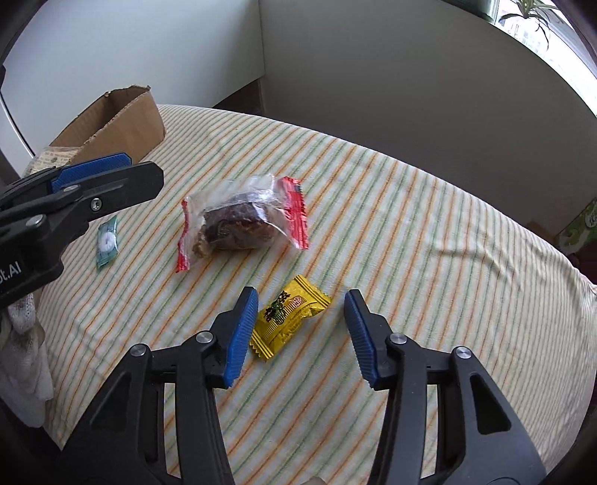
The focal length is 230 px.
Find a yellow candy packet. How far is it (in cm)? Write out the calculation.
Pixel: (289, 316)
Edge pixels: (271, 302), (297, 330)
Size in pixels = sqrt((297 - 271)^2 + (330 - 302)^2) = 38 px
Real size: about 2.0 cm
Depth = focal length * real size / size in pixels = 230 * 2.0 / 38 = 12.1 cm
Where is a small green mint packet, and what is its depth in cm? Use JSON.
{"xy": [106, 241], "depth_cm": 14.0}
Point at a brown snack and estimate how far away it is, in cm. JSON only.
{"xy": [239, 224], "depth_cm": 12.1}
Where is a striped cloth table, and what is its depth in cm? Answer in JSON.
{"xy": [410, 243], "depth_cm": 14.0}
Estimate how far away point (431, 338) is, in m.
0.110
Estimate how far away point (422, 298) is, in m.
0.122
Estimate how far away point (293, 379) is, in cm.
10.3
